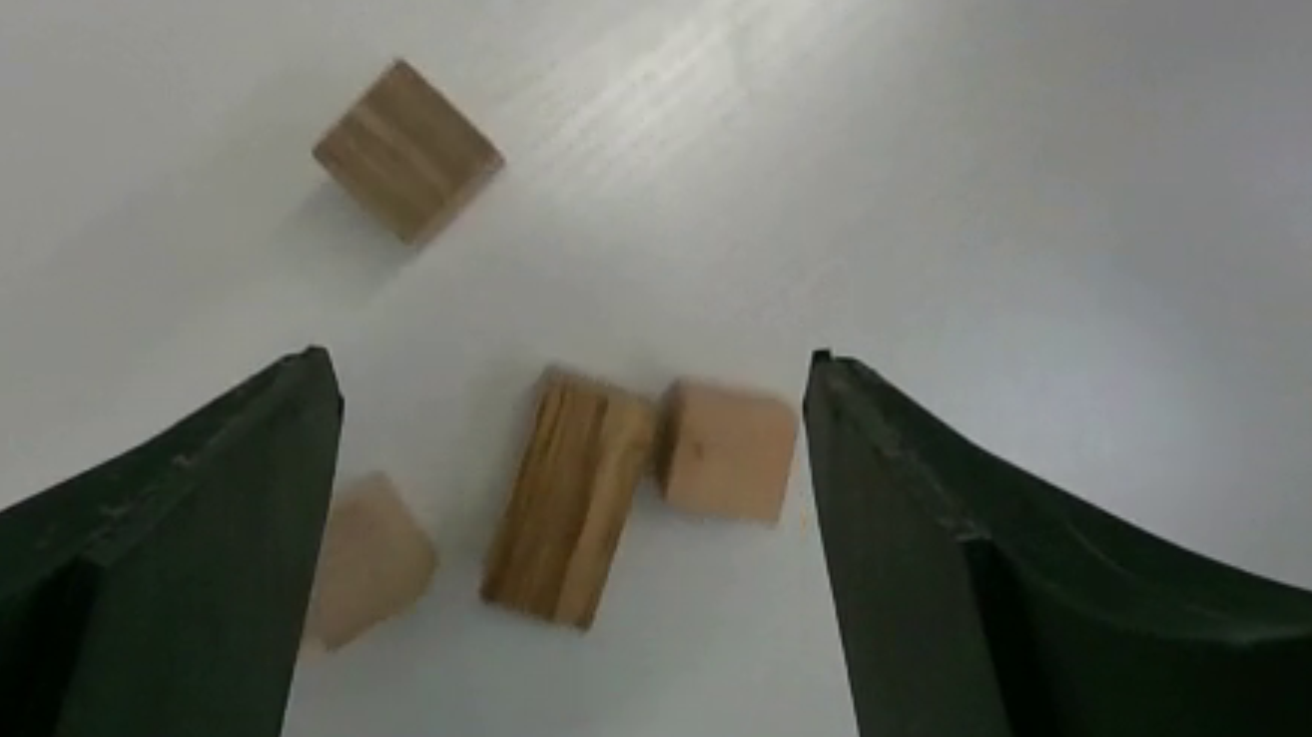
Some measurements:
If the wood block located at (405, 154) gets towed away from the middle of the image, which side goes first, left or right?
Left
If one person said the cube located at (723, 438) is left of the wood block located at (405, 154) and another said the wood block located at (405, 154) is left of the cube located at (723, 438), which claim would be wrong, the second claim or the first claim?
The first claim
